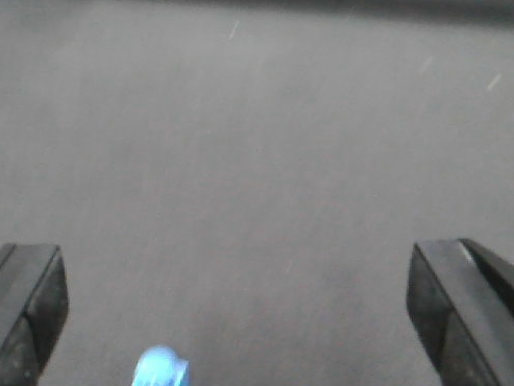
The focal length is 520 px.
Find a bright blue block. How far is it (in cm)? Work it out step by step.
Location: (161, 383)
Edge pixels: (135, 375), (188, 375)
Apparent span = 188 - 135 = 53 px
Physical span ~ 3.7 cm
Distance = focal length * physical span / apparent span = 520 * 3.7 / 53 = 36.3 cm
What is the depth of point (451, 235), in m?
0.516
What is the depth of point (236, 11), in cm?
91.8
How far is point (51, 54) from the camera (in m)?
0.789
